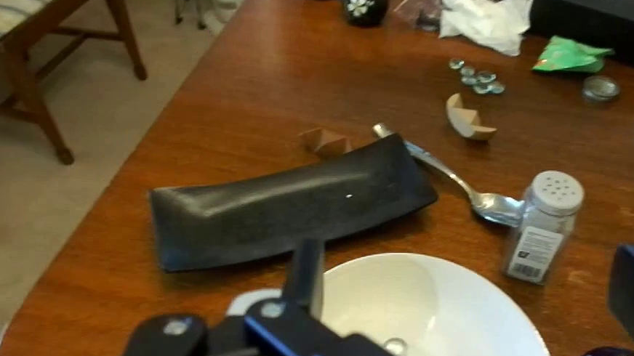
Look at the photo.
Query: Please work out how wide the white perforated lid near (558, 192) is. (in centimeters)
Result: about 4.1 cm
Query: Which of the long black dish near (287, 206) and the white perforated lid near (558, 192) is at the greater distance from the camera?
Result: the long black dish
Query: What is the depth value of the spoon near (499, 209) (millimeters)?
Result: about 530 mm
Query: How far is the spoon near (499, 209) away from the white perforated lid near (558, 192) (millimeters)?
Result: about 108 mm
